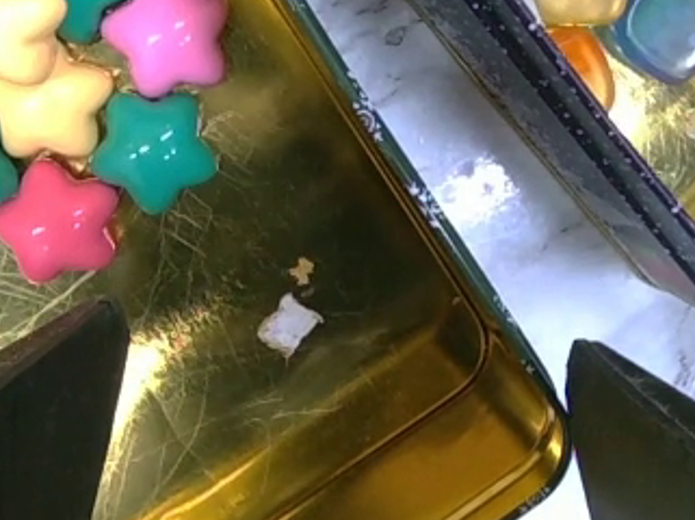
- The gripper must shift which way to line up with the gold tin at 286,492, left or right?
= left
- How far does the camera sit from the gold tin at 286,492? Measure in cm. Digits only.
= 19.4
